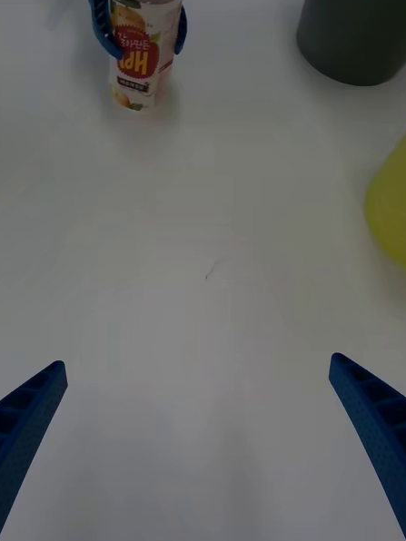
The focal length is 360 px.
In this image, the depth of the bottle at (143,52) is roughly 33.1 cm.
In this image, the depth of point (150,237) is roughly 35.2 cm.
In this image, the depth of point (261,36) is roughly 48.7 cm.
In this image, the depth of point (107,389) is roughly 29.6 cm.
